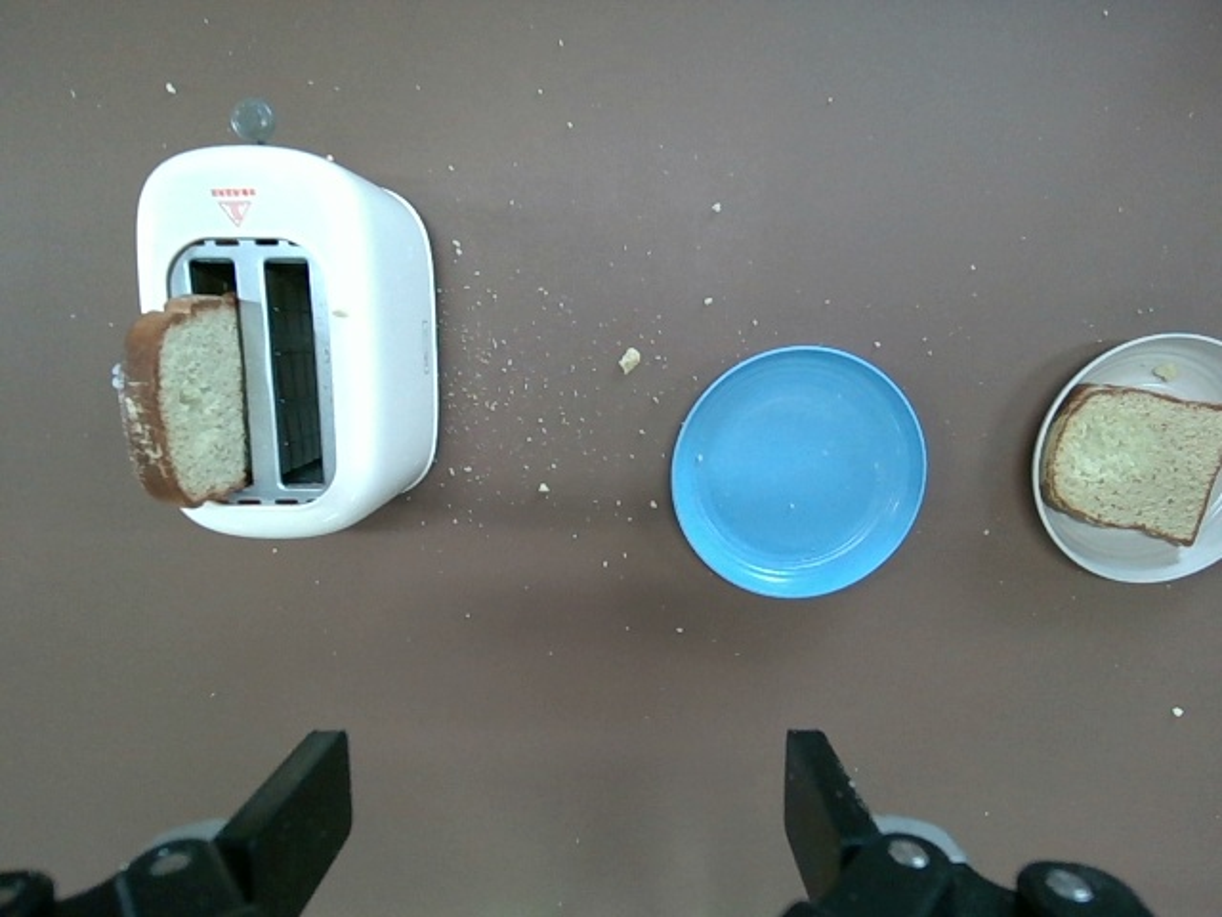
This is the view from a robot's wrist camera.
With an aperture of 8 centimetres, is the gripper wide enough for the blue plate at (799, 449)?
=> no
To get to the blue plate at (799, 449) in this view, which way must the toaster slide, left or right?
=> right
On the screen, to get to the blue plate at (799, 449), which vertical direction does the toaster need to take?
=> down
